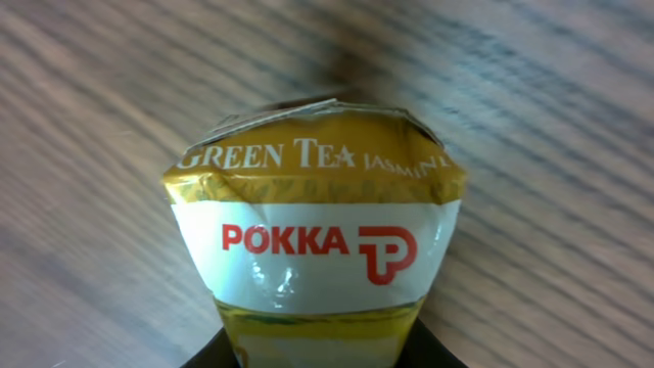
What's the hand-relative offset to the packet near (314,189)? Answer: 0.1 centimeters to the left, 4.6 centimeters up, 2.0 centimeters back
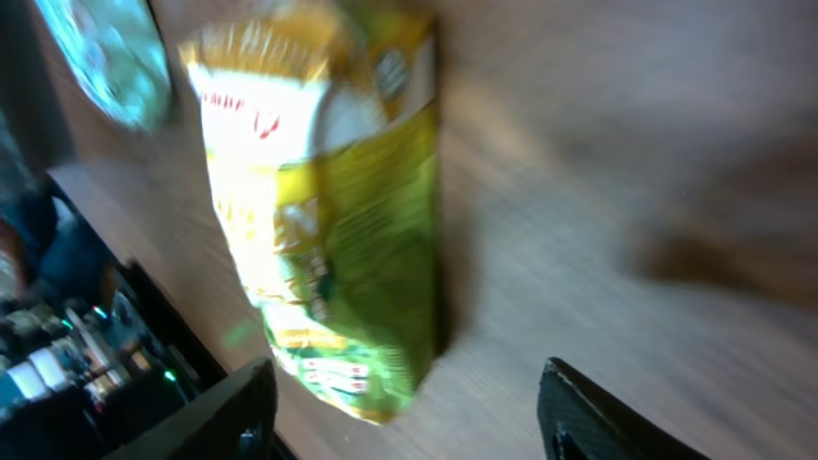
What's the hand-relative offset to the packet near (311,74)? Answer: 2.0 centimeters to the left, 6.4 centimeters up, 2.0 centimeters forward
